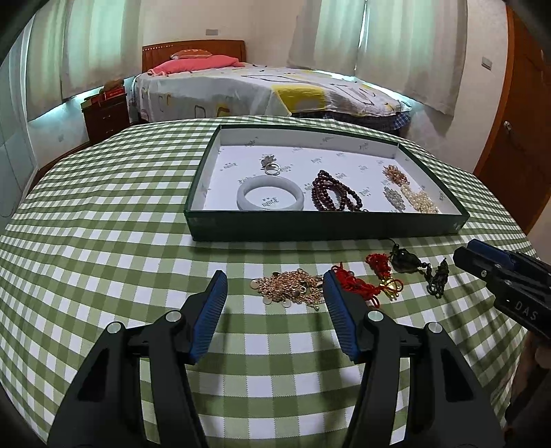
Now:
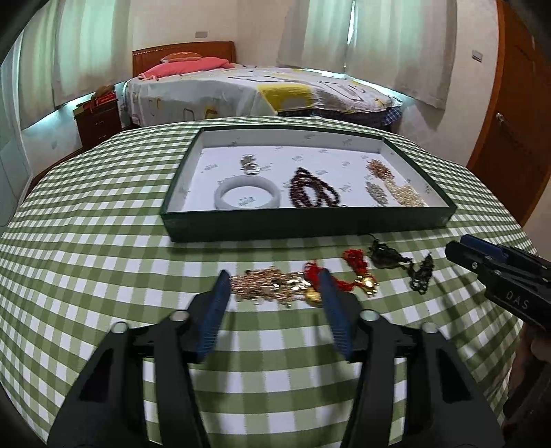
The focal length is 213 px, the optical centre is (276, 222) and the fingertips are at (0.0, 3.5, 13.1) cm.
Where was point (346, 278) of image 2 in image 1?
[370, 282]
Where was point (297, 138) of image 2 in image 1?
[314, 140]
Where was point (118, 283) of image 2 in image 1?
[135, 282]
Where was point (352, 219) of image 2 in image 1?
[372, 223]
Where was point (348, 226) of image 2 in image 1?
[369, 230]
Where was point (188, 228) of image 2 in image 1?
[212, 227]
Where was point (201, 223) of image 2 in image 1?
[225, 223]
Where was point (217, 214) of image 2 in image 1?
[242, 214]
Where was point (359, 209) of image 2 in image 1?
[379, 214]
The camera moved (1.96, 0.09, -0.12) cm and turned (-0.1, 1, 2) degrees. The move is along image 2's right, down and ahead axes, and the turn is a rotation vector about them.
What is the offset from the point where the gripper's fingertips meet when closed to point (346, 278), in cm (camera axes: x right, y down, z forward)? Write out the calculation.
Same point in image 1: (370, 282)
Lens distortion: too large to triangulate
Estimated depth ≈ 16.2 cm
Right of the camera ≈ 5.7 cm
Down from the camera ≈ 4.5 cm
Offset = (right, down, depth) − fingertips = (5.7, 4.5, 16.2) − (0.0, 3.5, 13.1) = (5.7, 1.0, 3.1) cm
If I closed now, would that point be between the fingertips? no
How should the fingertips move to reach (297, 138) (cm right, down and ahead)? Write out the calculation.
Same point in image 1: (314, 140)
Lens distortion: too large to triangulate
Estimated depth ≈ 33.0 cm
Right of the camera ≈ 3.5 cm
Down from the camera ≈ -13.8 cm
Offset = (right, down, depth) − fingertips = (3.5, -13.8, 33.0) − (0.0, 3.5, 13.1) = (3.5, -17.3, 19.9) cm
If I closed now, would that point be between the fingertips? no
